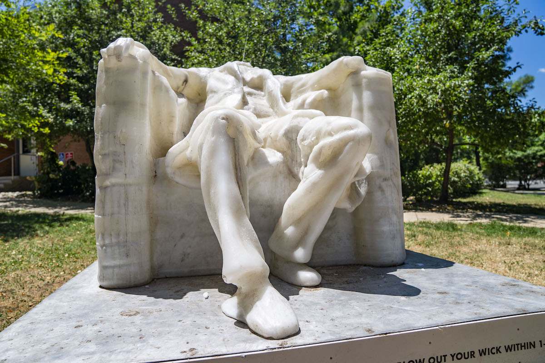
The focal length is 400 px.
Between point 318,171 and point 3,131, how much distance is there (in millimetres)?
15747

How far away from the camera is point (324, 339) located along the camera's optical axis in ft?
5.39

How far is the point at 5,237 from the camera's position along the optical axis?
267 inches

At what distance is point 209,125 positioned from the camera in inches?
86.7

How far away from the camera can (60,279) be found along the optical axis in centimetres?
425

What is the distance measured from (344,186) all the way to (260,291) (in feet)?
2.82

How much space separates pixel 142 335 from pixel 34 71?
921 cm

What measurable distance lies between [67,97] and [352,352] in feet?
45.6

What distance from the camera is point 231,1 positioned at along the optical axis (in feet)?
39.3

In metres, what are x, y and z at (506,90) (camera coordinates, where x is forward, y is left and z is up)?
(10.80, -6.30, 2.46)

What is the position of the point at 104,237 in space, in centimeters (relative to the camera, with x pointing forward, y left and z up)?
(249, 104, -35)

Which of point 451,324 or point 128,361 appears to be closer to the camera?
point 128,361

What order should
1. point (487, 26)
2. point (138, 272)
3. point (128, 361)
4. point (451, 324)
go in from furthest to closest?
point (487, 26) > point (138, 272) > point (451, 324) > point (128, 361)

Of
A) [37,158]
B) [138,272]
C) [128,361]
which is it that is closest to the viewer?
[128,361]

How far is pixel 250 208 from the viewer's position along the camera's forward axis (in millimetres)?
2795

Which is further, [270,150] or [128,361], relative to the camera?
[270,150]

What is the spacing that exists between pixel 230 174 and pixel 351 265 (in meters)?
1.42

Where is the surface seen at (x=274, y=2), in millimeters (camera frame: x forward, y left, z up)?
(11234, -57, 5016)

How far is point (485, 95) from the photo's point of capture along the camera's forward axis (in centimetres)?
1048

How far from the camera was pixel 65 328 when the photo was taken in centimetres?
185

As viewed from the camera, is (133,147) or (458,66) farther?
(458,66)

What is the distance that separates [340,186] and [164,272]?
132 cm

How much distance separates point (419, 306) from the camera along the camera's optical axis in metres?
2.06
